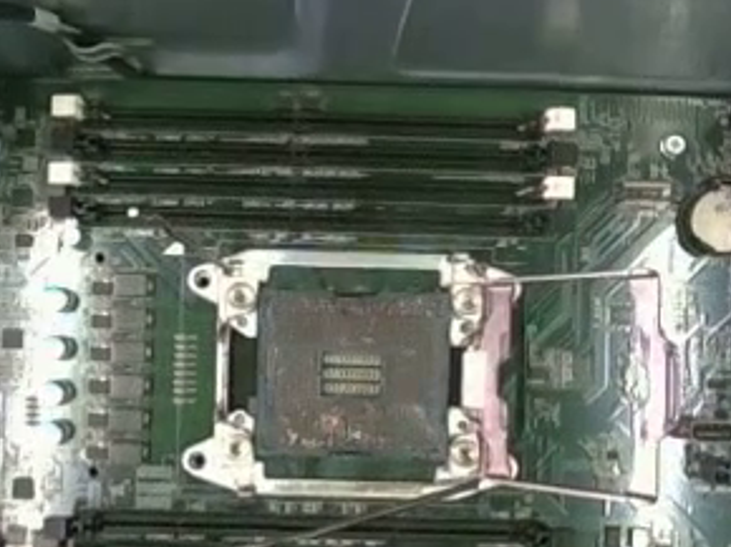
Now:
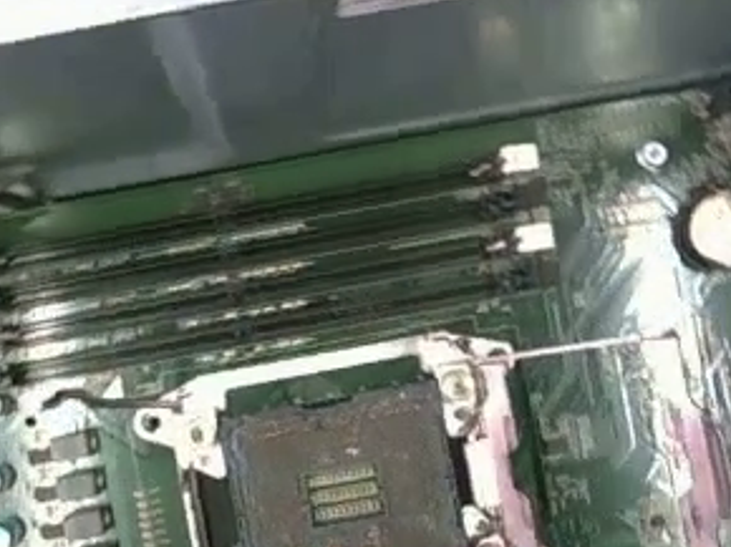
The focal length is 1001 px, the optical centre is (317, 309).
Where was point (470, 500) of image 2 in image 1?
[457, 401]
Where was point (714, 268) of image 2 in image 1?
[705, 252]
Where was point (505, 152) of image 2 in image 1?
[549, 113]
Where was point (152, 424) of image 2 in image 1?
[203, 281]
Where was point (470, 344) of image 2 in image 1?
[485, 270]
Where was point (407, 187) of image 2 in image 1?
[459, 128]
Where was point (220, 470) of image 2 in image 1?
[252, 331]
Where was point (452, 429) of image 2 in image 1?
[455, 339]
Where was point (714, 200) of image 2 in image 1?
[717, 194]
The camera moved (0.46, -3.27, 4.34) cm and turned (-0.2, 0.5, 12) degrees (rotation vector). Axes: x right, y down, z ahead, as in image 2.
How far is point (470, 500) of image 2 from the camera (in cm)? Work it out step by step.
Same point in image 1: (457, 401)
Lens distortion: small
With the camera's turn undone = (457, 401) rotated by (0.2, -0.5, -12) degrees = (464, 367)
Disparity in y = 367 − 500 = -133 px
Pixels from centre = 367 − 309 = 58 px
Depth = (focal length × move down − pixels from centre × move ahead) / disparity = (1001 × (-3.27) − 58 × 4.34) / (-133) = (-3273.27 − 251.72) / (-133) = -3524.99 / (-133) = 26.5 cm
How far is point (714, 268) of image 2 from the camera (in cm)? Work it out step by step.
Same point in image 1: (705, 252)
Lens distortion: small
With the camera's turn undone = (705, 252) rotated by (0.2, -0.5, -12) degrees = (675, 170)
Disparity in y = 170 − 268 = -98 px
Pixels from centre = 170 − 309 = -139 px
Depth = (focal length × move down − pixels from centre × move ahead) / disparity = (1001 × (-3.27) − (-139) × 4.34) / (-98) = (-3273.27 − (-603.26)) / (-98) = -2670.01 / (-98) = 27.2 cm
